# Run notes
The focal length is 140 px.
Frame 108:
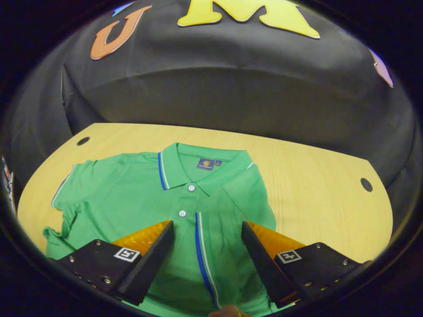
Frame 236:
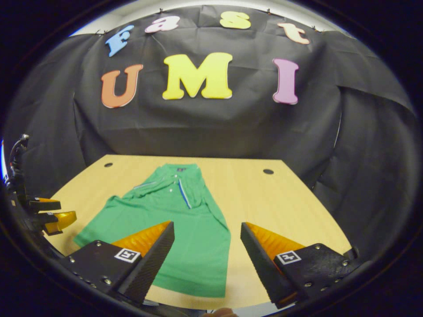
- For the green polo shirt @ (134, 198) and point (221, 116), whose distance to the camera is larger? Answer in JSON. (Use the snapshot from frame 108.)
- {"value": "point (221, 116)"}
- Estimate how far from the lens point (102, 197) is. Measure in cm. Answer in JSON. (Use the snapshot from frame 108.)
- {"value_cm": 17.3}
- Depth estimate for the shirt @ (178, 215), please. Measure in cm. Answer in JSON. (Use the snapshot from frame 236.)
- {"value_cm": 37.0}
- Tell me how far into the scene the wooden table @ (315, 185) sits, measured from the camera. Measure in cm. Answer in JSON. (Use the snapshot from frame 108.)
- {"value_cm": 20.6}
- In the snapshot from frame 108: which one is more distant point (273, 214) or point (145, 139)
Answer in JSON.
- {"value": "point (145, 139)"}
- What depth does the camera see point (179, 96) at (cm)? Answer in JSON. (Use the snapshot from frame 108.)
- {"value_cm": 32.6}
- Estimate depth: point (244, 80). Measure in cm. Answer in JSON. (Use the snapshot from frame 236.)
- {"value_cm": 60.9}
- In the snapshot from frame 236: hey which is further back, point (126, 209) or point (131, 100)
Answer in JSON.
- {"value": "point (131, 100)"}
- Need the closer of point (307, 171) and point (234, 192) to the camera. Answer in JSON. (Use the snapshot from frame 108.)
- {"value": "point (234, 192)"}
